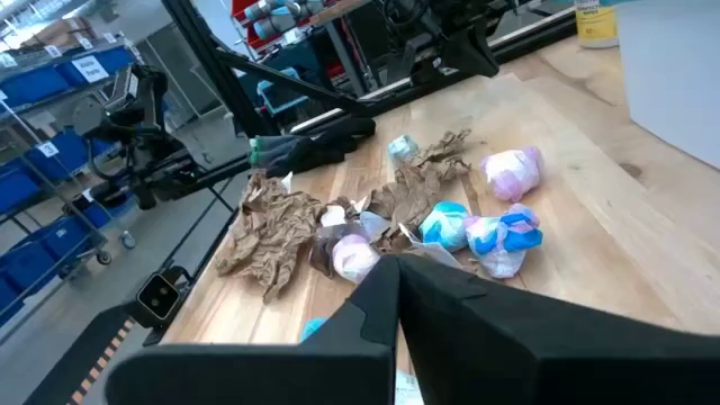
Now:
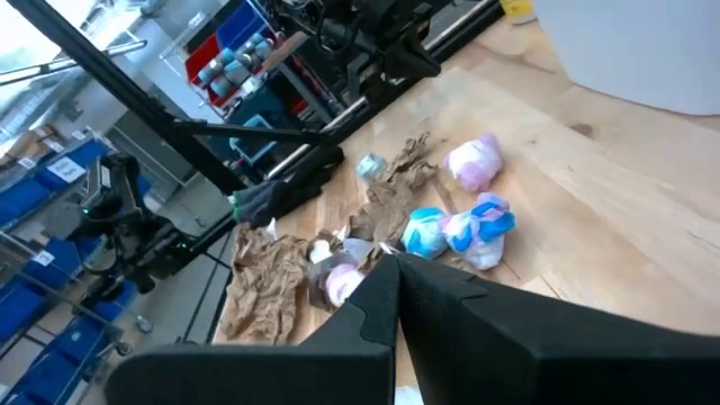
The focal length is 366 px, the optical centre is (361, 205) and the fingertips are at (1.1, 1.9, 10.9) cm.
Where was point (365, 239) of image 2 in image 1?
[382, 216]
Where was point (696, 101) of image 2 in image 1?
out of view
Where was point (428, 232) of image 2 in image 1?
[450, 226]
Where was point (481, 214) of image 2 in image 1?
[511, 224]
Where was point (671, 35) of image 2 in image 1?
out of view
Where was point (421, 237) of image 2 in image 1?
[441, 230]
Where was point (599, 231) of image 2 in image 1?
[624, 272]
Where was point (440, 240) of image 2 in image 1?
[461, 237]
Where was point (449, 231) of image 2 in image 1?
[473, 231]
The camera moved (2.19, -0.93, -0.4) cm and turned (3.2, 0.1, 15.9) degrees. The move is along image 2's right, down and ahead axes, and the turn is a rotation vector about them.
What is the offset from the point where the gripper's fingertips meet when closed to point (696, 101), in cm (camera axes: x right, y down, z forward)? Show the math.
Same point in image 1: out of view, so can't triangulate
Depth by eye ≈ 24.3 cm
Right of the camera ≈ 22.5 cm
Down from the camera ≈ -7.0 cm
From the fingertips = (right, down, depth) − fingertips = (22.5, -7.0, 24.3) − (1.1, 1.9, 10.9) = (21.4, -8.9, 13.4) cm
Between the fingers? no
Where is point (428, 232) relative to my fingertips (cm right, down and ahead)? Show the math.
Same point in image 1: (450, 226)
Lens distortion: small
With the camera's turn undone = (450, 226) rotated by (-3.2, -0.1, -15.9) degrees = (455, 221)
Disparity in x = 455 − 428 = 27 px
Pixels from centre = 455 − 361 = 94 px
Depth = (focal length × move right − pixels from centre × move ahead) / disparity = (366 × 2.19 − 94 × (-0.4)) / 27 = (801.54 − (-37.6)) / 27 = 839.14 / 27 = 31.1 cm
Right of the camera = (x − centre x) × depth / focal length = (428 − 361) × 31.1 / 366 = 5.7 cm
Down from the camera = (y − centre y) × depth / focal length = (232 − 205) × 31.1 / 366 = 2.3 cm
From the fingertips = (right, down, depth) − fingertips = (5.7, 2.3, 31.1) − (1.1, 1.9, 10.9) = (4.6, 0.4, 20.2) cm
Between the fingers? no
